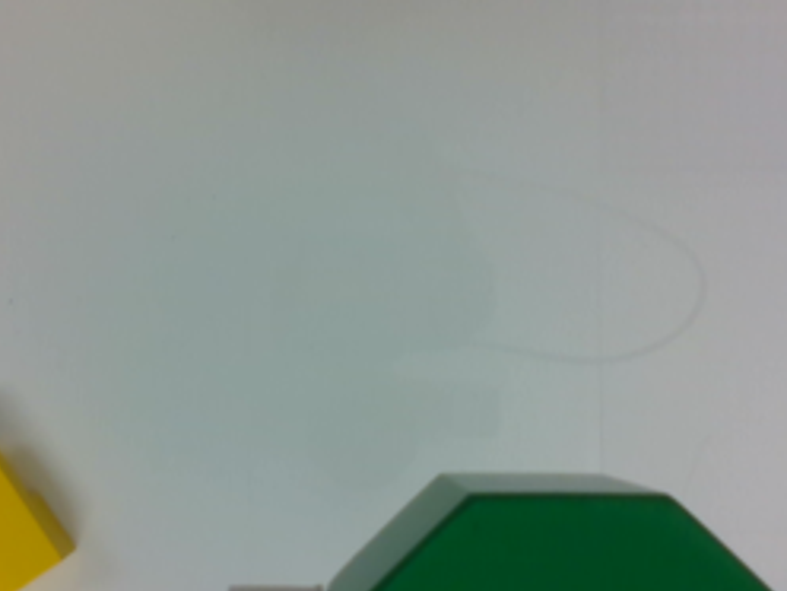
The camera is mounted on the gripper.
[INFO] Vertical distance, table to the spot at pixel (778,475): 0.0 centimetres
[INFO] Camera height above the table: 34.0 centimetres
